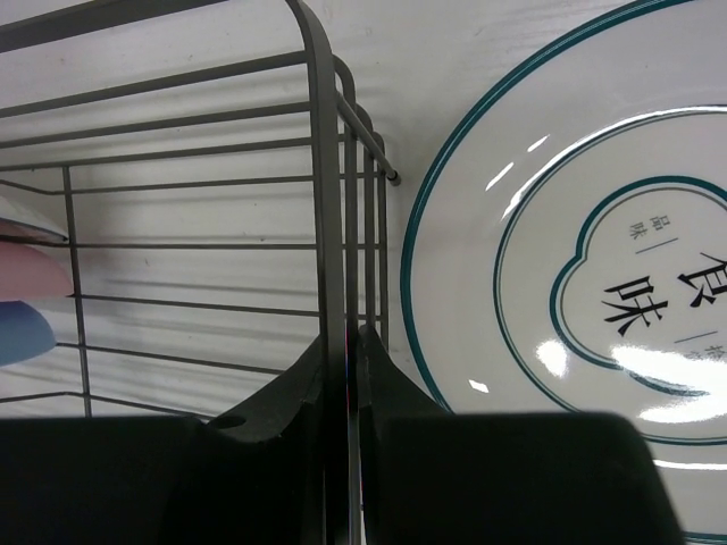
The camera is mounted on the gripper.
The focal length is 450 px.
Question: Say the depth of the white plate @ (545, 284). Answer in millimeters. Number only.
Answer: 185

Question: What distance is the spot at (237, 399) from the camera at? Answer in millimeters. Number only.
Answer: 289

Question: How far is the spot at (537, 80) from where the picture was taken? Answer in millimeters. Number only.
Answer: 148

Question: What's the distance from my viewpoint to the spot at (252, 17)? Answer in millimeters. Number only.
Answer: 207

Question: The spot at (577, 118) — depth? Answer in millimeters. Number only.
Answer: 156

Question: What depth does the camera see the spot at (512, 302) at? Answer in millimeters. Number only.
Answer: 192

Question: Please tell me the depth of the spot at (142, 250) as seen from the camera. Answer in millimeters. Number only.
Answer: 281

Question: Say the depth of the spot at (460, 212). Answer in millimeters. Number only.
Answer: 179

